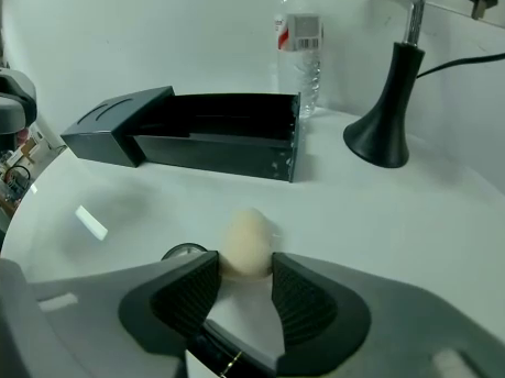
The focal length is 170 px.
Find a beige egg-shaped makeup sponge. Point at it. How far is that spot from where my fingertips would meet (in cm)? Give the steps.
Where the fingertips would meet: pixel (237, 251), depth ≈ 10.7 cm
Beige egg-shaped makeup sponge: pixel (248, 243), depth ≈ 11.9 cm
Forward = object depth − fingertip depth = 11.9 − 10.7 = 1.2 cm
Right of the fingertips ≈ 0.8 cm
Down from the fingertips ≈ 0.0 cm
Straight-line distance = √(forward² + right² + down²) = √(1.2² + 0.8² + 0.0²) = 1.4 cm
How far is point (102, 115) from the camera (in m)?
0.245
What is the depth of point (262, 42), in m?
0.244
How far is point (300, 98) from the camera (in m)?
0.235
